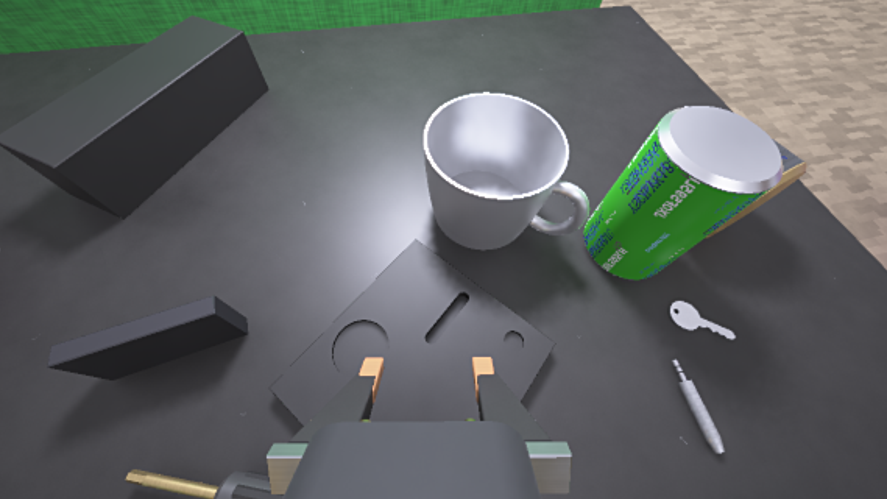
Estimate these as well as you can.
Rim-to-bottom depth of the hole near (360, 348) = 0.4 cm
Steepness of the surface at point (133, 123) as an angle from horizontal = 89 deg
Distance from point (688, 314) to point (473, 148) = 21.0 cm
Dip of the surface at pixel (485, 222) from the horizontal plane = 85 deg
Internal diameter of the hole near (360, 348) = 3.7 cm
